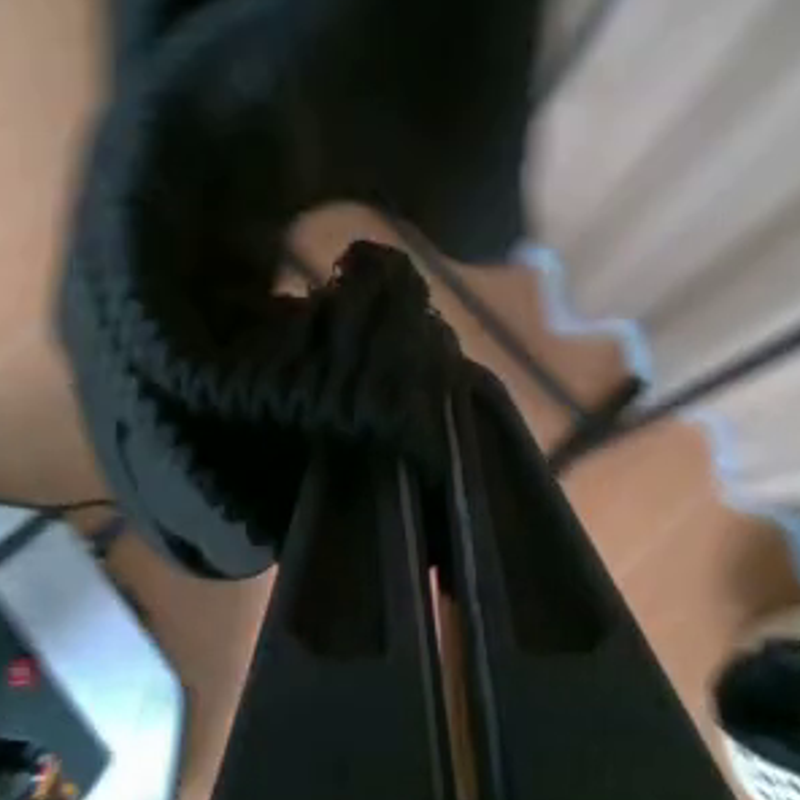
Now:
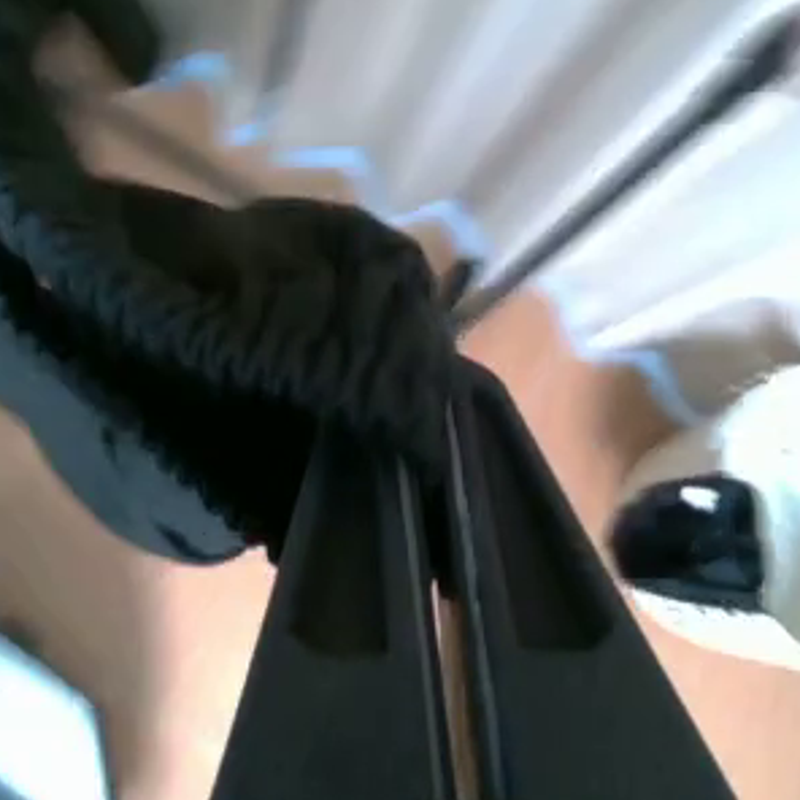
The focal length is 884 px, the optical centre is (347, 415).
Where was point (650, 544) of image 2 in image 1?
[758, 702]
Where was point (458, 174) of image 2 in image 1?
[650, 293]
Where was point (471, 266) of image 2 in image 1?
[638, 385]
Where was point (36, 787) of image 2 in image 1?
[117, 738]
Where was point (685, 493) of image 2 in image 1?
out of view
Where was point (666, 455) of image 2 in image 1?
[792, 618]
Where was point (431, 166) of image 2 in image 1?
[625, 279]
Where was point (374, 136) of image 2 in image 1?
[576, 241]
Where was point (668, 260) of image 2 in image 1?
out of view
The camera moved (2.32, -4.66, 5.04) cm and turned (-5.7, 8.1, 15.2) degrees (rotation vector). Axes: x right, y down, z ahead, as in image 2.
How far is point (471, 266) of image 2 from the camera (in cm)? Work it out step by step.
In image 1: (638, 385)
Lens distortion: small
With the camera's turn undone = (638, 385) rotated by (5.7, -8.1, -15.2) degrees = (480, 242)
Disparity in y = 242 − 266 = -24 px
Pixels from centre = 242 − 415 = -173 px
Depth = (focal length × move down − pixels from centre × move ahead) / disparity = (884 × (-4.66) − (-173) × 5.04) / (-24) = (-4119.44 − (-871.92)) / (-24) = -3247.52 / (-24) = 135.3 cm
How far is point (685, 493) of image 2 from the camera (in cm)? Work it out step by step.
In image 1: out of view, so can't triangulate
Estimated depth ≈ 102.3 cm
